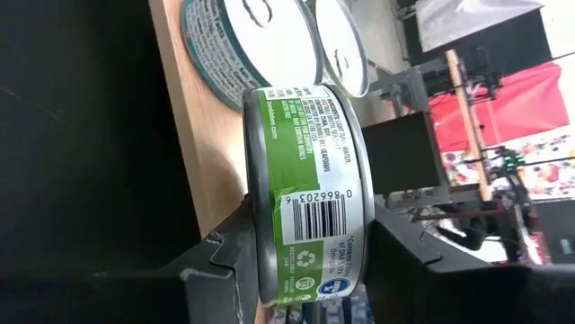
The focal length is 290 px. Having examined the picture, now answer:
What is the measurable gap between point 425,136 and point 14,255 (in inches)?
96.50

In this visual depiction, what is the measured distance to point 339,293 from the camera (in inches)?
3.50

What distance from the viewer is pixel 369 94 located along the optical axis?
2868 millimetres

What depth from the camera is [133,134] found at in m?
0.16

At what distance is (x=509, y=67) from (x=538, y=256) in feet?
6.49

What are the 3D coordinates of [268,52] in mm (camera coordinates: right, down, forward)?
(-10, -55, 150)

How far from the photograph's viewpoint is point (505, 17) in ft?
11.04

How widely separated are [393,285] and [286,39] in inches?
5.62

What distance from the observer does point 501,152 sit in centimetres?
248.7

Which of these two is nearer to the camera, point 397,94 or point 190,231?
point 190,231

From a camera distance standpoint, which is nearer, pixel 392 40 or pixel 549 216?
pixel 549 216

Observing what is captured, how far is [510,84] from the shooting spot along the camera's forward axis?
3.13 meters

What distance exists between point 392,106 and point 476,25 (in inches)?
64.22

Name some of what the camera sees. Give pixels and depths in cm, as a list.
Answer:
- green-labelled can (309,198): 7.7 cm

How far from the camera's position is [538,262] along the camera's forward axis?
2.24 metres

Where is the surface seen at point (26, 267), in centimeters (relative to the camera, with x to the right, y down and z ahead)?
(-10.6, 4.4, 11.7)

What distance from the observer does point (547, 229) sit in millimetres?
2277

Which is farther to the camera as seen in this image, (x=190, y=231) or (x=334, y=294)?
(x=190, y=231)
